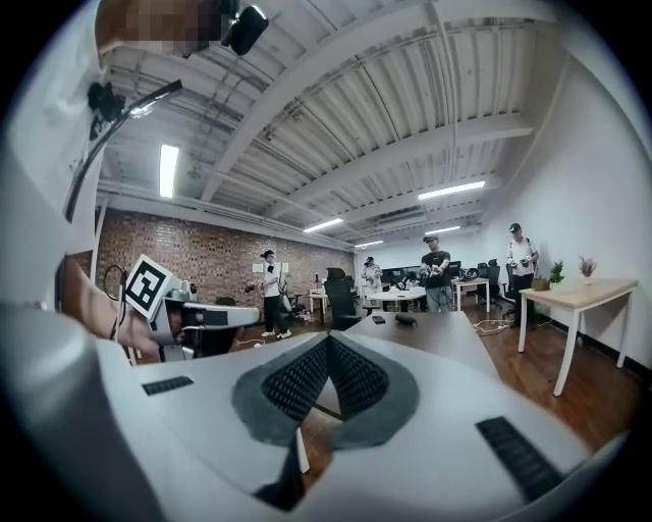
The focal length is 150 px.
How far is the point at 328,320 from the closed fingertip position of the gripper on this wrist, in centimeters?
421.5

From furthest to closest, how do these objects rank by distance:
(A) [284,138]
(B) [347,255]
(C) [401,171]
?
(B) [347,255] > (C) [401,171] > (A) [284,138]

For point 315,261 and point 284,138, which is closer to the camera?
point 284,138

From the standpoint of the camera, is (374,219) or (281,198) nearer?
(281,198)

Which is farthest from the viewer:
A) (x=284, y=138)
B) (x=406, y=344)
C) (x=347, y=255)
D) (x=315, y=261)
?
(x=347, y=255)

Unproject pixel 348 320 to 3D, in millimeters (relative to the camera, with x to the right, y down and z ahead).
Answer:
(245, 694, 1572)

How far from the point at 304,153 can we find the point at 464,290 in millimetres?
6984

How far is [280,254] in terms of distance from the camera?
14.715ft

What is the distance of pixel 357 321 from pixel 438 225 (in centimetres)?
533.2

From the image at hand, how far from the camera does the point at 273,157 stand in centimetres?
217.8

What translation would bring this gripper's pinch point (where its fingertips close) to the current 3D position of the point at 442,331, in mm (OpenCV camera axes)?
(708, 402, 633)

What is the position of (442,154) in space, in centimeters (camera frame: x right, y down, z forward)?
(199.8, -174.7, 197.0)

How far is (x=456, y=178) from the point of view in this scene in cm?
254.7

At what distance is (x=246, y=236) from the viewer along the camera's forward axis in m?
3.688

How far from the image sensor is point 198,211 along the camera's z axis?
2.745 meters

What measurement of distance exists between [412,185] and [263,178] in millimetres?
3189

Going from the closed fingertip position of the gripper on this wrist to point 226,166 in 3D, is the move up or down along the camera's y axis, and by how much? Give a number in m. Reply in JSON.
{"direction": "up", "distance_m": 1.299}

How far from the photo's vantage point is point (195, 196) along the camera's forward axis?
2.764 meters

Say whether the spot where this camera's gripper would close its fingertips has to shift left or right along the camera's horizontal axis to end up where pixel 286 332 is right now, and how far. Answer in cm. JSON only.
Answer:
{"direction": "left", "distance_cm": 80.3}

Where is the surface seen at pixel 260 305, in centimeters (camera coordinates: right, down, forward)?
(-171.3, 127.9, 371.8)

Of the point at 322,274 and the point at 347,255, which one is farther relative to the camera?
the point at 347,255

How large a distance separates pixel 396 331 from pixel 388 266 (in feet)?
18.699

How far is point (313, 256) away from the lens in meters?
5.648

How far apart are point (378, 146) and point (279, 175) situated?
183.2 cm

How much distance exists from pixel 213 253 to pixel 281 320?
2121 mm

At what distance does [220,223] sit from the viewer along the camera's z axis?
3.143m

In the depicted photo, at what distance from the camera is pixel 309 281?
5269 millimetres
